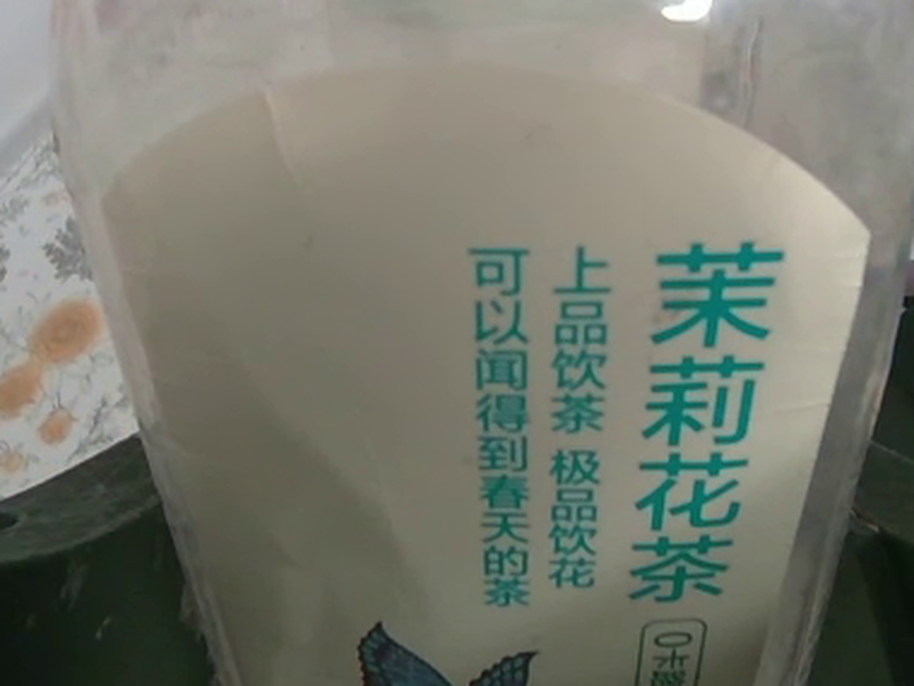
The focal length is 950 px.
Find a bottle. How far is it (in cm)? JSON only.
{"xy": [494, 13], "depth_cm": 5.8}
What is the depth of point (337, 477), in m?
0.071
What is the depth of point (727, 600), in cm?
7.8
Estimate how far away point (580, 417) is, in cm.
6.8
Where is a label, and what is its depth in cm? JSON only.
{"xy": [484, 367], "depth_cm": 6.6}
